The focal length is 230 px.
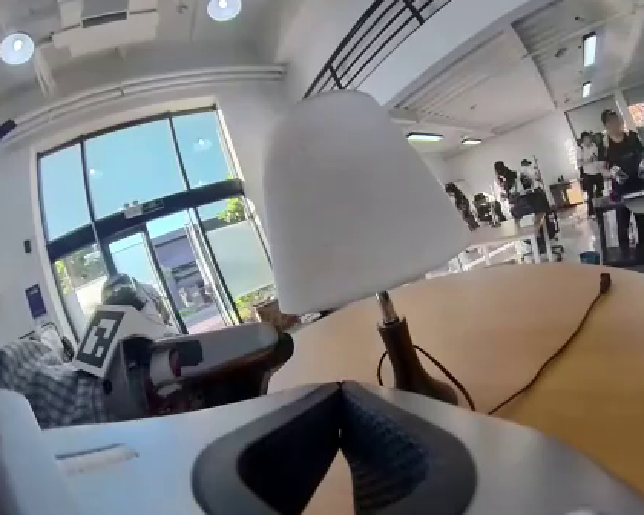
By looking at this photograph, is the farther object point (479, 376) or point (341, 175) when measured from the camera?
point (479, 376)

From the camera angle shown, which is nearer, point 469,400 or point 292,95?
point 469,400

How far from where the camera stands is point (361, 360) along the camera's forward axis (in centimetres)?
42.7

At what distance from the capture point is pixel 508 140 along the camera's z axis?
410.6 centimetres

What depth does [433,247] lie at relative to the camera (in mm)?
155

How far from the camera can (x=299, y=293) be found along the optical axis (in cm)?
17.7

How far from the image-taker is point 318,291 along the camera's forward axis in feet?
0.556

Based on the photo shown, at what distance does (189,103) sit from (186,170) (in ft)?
4.340

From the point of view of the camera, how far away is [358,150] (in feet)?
0.547

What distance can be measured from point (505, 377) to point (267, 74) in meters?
5.279

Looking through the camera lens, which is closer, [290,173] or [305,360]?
[290,173]

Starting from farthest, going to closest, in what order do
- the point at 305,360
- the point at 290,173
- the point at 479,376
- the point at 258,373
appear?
1. the point at 305,360
2. the point at 479,376
3. the point at 290,173
4. the point at 258,373

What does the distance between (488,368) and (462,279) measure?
0.417 m

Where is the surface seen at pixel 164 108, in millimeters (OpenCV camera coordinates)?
(-2799, -2634, 3334)

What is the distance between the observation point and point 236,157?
3721 millimetres

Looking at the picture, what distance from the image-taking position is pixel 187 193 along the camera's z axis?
3467mm

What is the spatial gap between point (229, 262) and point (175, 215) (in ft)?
3.874

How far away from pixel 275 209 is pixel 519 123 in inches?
255.87

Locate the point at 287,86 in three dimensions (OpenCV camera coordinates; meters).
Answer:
(-0.718, -3.299, 3.947)

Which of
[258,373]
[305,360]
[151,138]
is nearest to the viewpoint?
[258,373]

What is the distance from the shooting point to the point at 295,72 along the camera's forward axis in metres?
3.607

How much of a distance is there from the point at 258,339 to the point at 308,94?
436.3cm

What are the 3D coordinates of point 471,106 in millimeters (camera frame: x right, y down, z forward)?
(2405, -2560, 3015)
